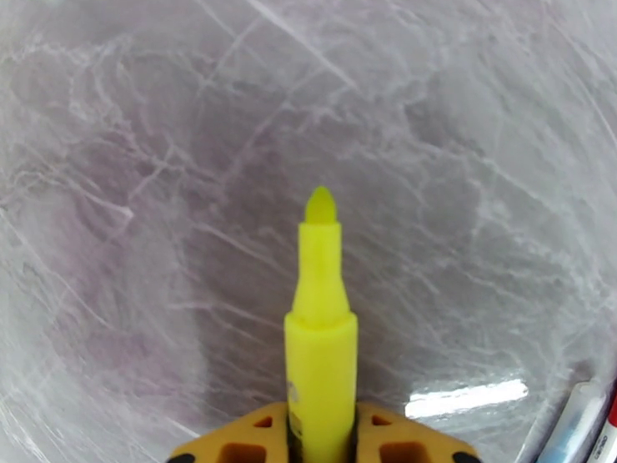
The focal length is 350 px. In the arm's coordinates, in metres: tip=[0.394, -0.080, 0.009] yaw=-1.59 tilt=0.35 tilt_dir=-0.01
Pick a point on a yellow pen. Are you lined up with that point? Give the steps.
Yellow pen: pixel (320, 348)
Where the gripper would land: (334, 414)
Error right in the image: about -0.004 m
Error up in the image: about 0.031 m
Image right, in the arm's axes = (cos(yaw), sin(yaw)) = (cos(-1.59), sin(-1.59)) = (-0.019, -1.000)
Image up, in the arm's axes = (-sin(yaw), cos(yaw)) = (1.000, -0.019)
Move = error right * image right + error up * image up = -0.004 * (-0.019, -1.000) + 0.031 * (1.000, -0.019) = (0.031, 0.003) m
New position = tip + move = (0.394, -0.080) + (0.031, 0.003) = (0.425, -0.077) m
Length of the move = sqrt(0.031^2 + 0.003^2) = 0.031 m
Lined up (within 0.02 m)? 0.031 >= 0.02, so no
